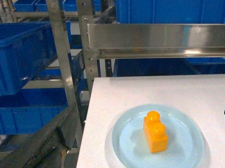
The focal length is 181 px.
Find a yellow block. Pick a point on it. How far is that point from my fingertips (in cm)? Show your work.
Where the fingertips would meet: pixel (152, 111), depth ≈ 10.0 cm
Yellow block: pixel (155, 132), depth ≈ 32.7 cm
Forward = object depth − fingertip depth = 32.7 − 10.0 = 22.7 cm
Right of the fingertips ≈ 2.6 cm
Down from the fingertips ≈ 8.9 cm
Straight-line distance = √(forward² + right² + down²) = √(22.7² + 2.6² + 8.9²) = 24.5 cm
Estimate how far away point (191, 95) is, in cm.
51.4
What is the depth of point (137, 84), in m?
0.558
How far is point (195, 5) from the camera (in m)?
0.486
